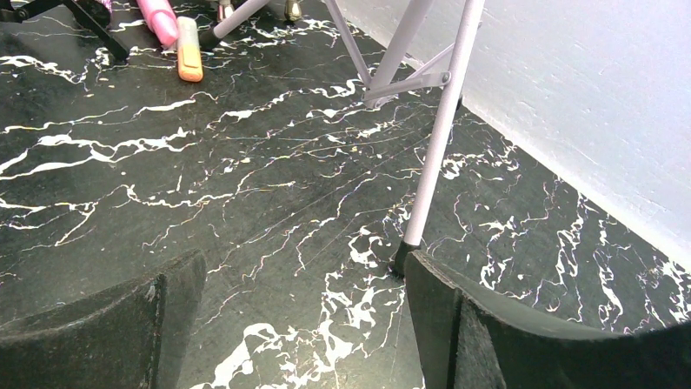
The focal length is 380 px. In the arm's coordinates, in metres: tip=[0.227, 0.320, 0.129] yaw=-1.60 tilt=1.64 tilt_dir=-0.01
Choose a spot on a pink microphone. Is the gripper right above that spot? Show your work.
Pink microphone: pixel (160, 16)
Where the gripper would land: (249, 368)
Gap right in the image: about -0.148 m
Gap up in the image: about 0.342 m
Image right, in the arm's axes = (cos(yaw), sin(yaw)) = (cos(-1.60), sin(-1.60)) = (-0.029, -1.000)
Image up, in the arm's axes = (-sin(yaw), cos(yaw)) = (1.000, -0.029)
Move = gap right * image right + gap up * image up = -0.148 * (-0.029, -1.000) + 0.342 * (1.000, -0.029) = (0.346, 0.138) m
New position = tip + move = (0.227, 0.320) + (0.346, 0.138) = (0.573, 0.458) m
Length of the move = sqrt(0.346^2 + 0.138^2) = 0.373 m
Lined up (within 0.02 m)? 0.373 >= 0.02, so no
